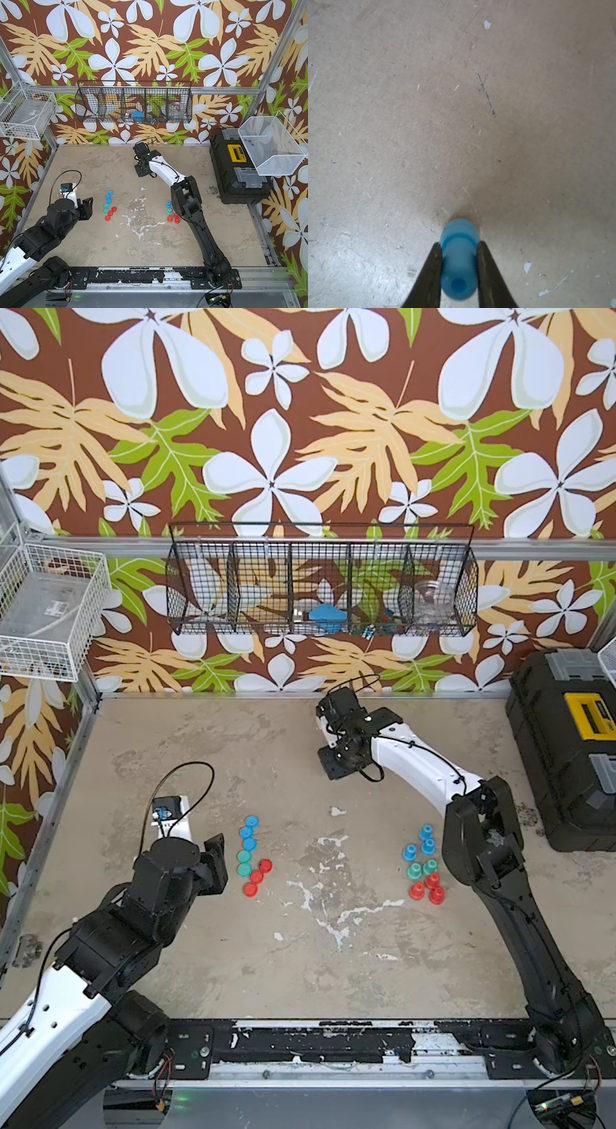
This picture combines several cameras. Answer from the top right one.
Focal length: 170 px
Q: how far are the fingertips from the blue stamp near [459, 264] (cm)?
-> 1.5 centimeters.
